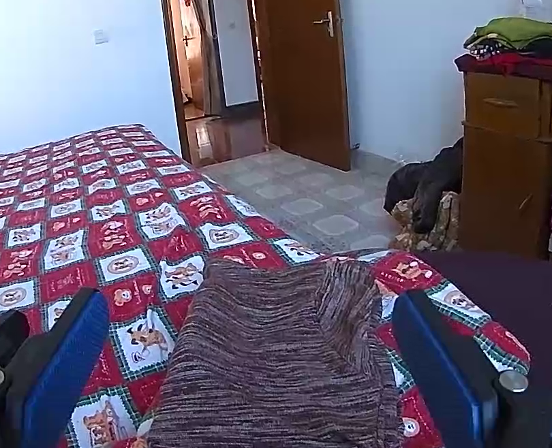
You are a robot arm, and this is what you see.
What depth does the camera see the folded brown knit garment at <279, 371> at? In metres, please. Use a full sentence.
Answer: The folded brown knit garment at <279, 371> appears at a camera distance of 0.37m.
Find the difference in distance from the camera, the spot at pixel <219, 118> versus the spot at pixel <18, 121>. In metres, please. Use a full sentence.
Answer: How much farther the spot at pixel <219, 118> is than the spot at pixel <18, 121> from the camera: 2.35m.
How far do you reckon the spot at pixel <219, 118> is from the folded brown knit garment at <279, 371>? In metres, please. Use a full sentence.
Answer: Taking depth into account, the spot at pixel <219, 118> and the folded brown knit garment at <279, 371> are 4.41m apart.
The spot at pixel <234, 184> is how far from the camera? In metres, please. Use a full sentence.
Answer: The depth of the spot at pixel <234, 184> is 2.64m.
